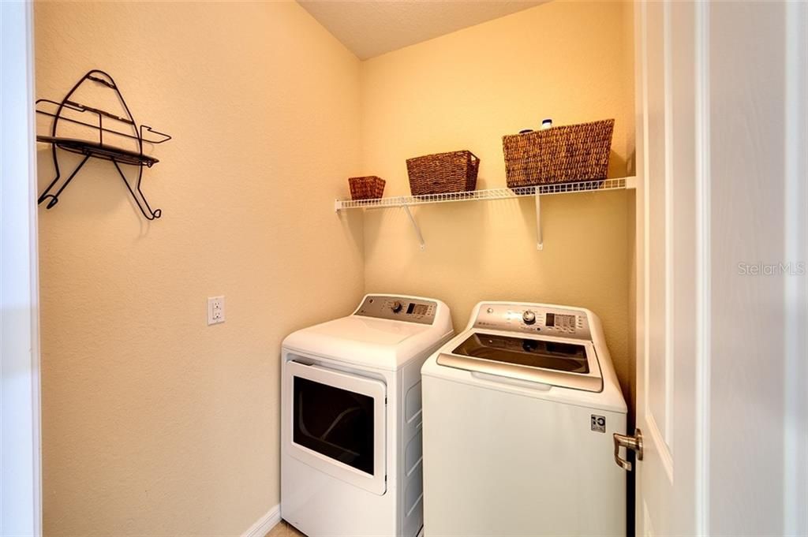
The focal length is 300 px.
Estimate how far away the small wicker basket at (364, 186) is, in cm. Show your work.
Endpoints: (349, 188), (385, 186)
Real size: about 24.0 cm
Size in the image = sqrt((385 - 349)^2 + (188 - 186)^2) = 36 px
Depth = focal length * real size / size in the image = 300 * 24.0 / 36 = 200.0 cm
